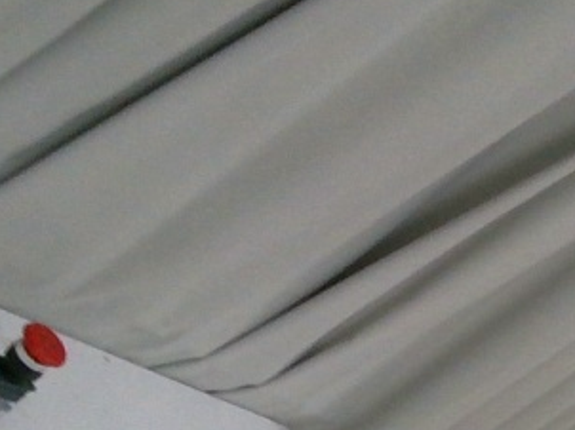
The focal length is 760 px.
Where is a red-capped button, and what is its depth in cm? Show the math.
Position in the image: (42, 343)
Opposite edges: (25, 326), (61, 363)
Apparent size = √((61 - 25)² + (363 - 326)²) = 52 px
Real size ≈ 3.6 cm
Distance = focal length × real size / apparent size = 760 × 3.6 / 52 = 52.6 cm
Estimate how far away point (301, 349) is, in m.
0.91
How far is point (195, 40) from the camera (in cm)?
48.9
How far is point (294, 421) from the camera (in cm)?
106.1
